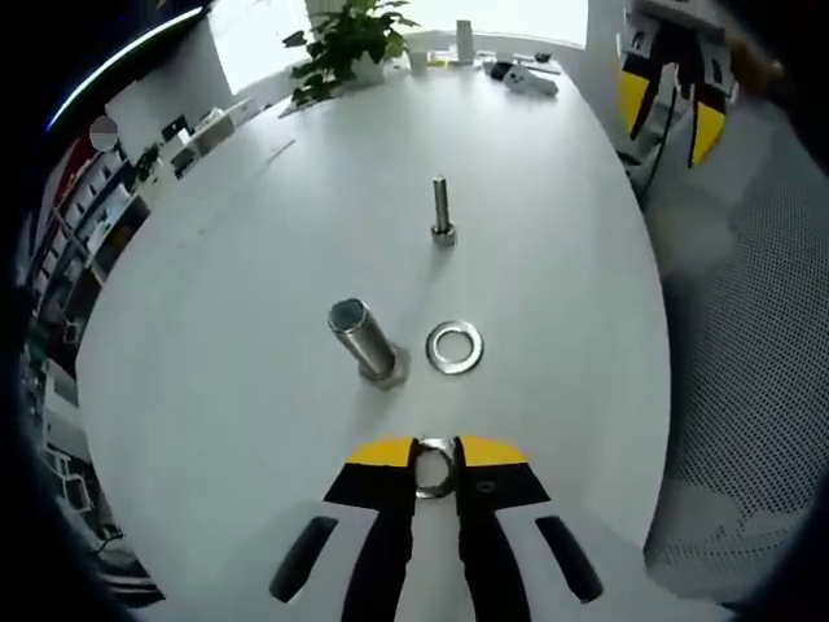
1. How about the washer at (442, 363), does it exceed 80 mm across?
no
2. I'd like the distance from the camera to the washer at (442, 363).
Around 16.5 cm.
